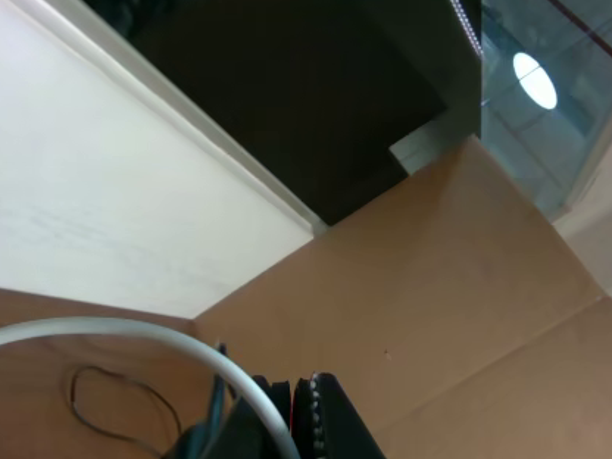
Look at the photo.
Depth to the spot at pixel <11, 131>, please.
(A) 47 cm
(B) 16 cm
(C) 28 cm
(A) 47 cm

From the spot at pixel <405, 290>, how far is the spot at pixel <162, 36>?
(A) 68 cm
(B) 136 cm
(C) 96 cm
(D) 48 cm
(A) 68 cm

The spot at pixel <134, 150> closer than 40 cm to the lens?
(A) No
(B) Yes
(A) No

How far off is the spot at pixel <150, 66> from whoever took this picture?
(A) 6 cm
(B) 12 cm
(C) 55 cm
(D) 26 cm
(C) 55 cm

what depth is the spot at pixel <116, 417> at
(A) 126 cm
(B) 374 cm
(C) 217 cm
(D) 73 cm
(D) 73 cm

Which is nearest the camera out of the spot at pixel <405, 290> and the spot at pixel <378, 75>?
(A) the spot at pixel <378, 75>
(B) the spot at pixel <405, 290>
(A) the spot at pixel <378, 75>

